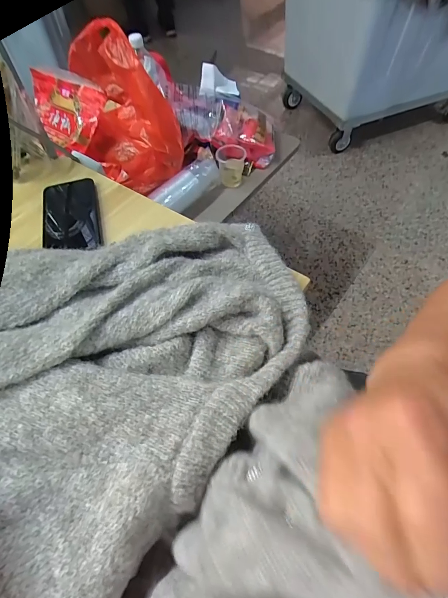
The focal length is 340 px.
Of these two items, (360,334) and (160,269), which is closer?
(160,269)

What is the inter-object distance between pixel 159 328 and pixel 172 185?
0.433 metres

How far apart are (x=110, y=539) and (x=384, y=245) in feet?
4.455

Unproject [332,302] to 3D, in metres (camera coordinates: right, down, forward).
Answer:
(0.392, 0.014, 1.209)

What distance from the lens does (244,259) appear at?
1.392 ft

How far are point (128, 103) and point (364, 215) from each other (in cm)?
107.9

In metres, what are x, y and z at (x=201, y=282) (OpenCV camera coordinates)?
(-0.024, -0.017, 0.363)

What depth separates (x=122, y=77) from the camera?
0.661 m

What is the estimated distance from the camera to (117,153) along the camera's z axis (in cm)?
67.8

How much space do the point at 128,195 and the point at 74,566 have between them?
44.1 centimetres

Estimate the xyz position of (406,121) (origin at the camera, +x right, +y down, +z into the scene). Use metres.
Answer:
(0.911, -0.884, 1.674)

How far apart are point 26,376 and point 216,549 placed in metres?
0.224

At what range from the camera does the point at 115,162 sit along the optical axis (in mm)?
676

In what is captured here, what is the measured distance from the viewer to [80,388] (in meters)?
0.315

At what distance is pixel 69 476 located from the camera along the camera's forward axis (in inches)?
11.72

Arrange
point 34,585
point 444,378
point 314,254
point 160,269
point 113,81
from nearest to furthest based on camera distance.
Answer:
point 444,378, point 34,585, point 160,269, point 113,81, point 314,254

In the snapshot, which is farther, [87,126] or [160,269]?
[87,126]

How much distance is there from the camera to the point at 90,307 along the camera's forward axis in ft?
1.198

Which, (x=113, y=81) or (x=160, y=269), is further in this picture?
(x=113, y=81)

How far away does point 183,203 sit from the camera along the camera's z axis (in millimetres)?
724

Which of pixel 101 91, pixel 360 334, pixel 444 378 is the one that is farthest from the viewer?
pixel 360 334

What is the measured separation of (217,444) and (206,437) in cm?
1.1

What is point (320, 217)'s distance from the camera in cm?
143.1
